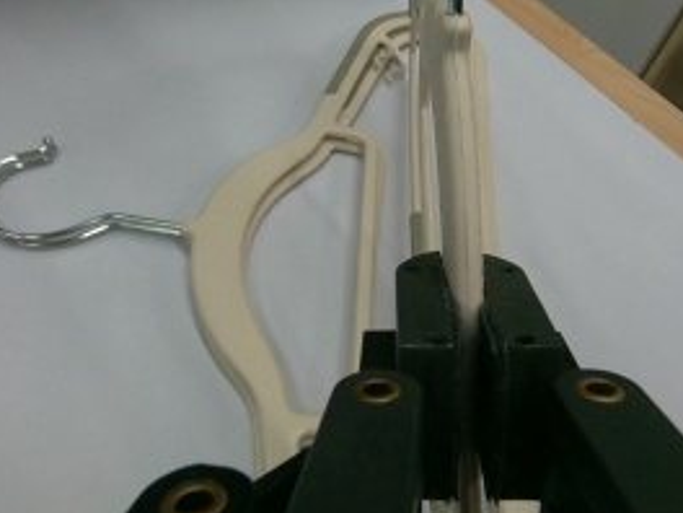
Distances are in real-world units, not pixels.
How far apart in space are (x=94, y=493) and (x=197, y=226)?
0.10 metres

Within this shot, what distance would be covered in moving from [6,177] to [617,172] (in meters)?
0.30

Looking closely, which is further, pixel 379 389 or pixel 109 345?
pixel 109 345

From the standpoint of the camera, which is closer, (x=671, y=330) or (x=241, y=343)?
(x=241, y=343)

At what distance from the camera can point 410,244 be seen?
0.25m

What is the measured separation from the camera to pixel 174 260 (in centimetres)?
22.5

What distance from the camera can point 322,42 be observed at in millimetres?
337

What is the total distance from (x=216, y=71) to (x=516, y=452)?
273 mm

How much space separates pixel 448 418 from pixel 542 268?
0.20 metres

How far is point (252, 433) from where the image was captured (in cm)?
18.6

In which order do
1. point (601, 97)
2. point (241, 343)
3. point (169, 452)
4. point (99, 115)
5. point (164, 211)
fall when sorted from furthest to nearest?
1. point (601, 97)
2. point (99, 115)
3. point (164, 211)
4. point (241, 343)
5. point (169, 452)

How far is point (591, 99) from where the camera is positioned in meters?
0.35

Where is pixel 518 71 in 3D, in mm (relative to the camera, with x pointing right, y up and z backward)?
(116, 121, -358)

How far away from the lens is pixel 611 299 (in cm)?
24.8

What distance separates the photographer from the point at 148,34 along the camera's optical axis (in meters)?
0.31

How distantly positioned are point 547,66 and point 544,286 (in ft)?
0.64

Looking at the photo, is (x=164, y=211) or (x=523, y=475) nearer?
(x=523, y=475)

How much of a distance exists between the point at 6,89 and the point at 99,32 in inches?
2.39

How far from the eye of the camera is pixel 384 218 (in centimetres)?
25.7

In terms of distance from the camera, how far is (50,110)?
26.4 cm

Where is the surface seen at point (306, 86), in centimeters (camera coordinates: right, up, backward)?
(-1.8, 9.1, -30.8)

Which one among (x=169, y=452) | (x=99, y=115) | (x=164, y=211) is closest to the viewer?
(x=169, y=452)

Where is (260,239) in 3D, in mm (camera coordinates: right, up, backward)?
(-33, 7, -237)
